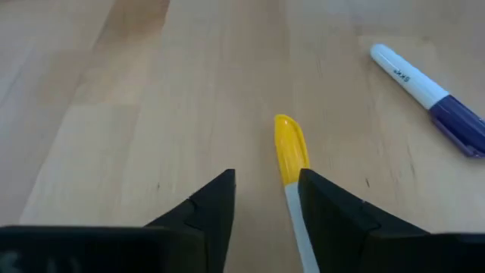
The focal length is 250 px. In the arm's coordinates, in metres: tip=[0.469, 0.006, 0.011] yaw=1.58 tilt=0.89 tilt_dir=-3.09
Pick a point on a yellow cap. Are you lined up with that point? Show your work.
Yellow cap: at (290, 148)
Where the gripper would land if lowered straight down: (266, 191)
Gap right in the image ≈ 0.012 m
Gap up in the image ≈ 0.018 m
Image right, in the arm's axes = (cos(yaw), sin(yaw)) = (cos(1.58), sin(1.58)) = (-0.009, 1.000)
Image up, in the arm's axes = (-sin(yaw), cos(yaw)) = (-1.000, -0.009)
Move = gap right × image right + gap up × image up = 0.012 × (-0.009, 1.000) + 0.018 × (-1.000, -0.009) = (-0.018, 0.012) m
Goal = tip + move = (0.469, 0.006) + (-0.018, 0.012) = (0.451, 0.018) m
Length of the move = √((-0.018)² + 0.012²) = 0.022 m
Lined up (within 0.02 m)? 0.022 ≥ 0.02, so no
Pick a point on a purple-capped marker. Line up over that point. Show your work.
Purple-capped marker: at (432, 98)
Where the gripper would land if lowered straight down: (266, 191)
Gap right in the image ≈ 0.091 m
Gap up in the image ≈ 0.047 m
Image right, in the arm's axes = (cos(yaw), sin(yaw)) = (cos(1.58), sin(1.58)) = (-0.009, 1.000)
Image up, in the arm's axes = (-sin(yaw), cos(yaw)) = (-1.000, -0.009)
Move = gap right × image right + gap up × image up = 0.091 × (-0.009, 1.000) + 0.047 × (-1.000, -0.009) = (-0.048, 0.091) m
Goal = tip + move = (0.469, 0.006) + (-0.048, 0.091) = (0.421, 0.097) m
Length of the move = √((-0.048)² + 0.091²) = 0.103 m
Lined up already (within 0.02 m)? 0.103 ≥ 0.02, so no
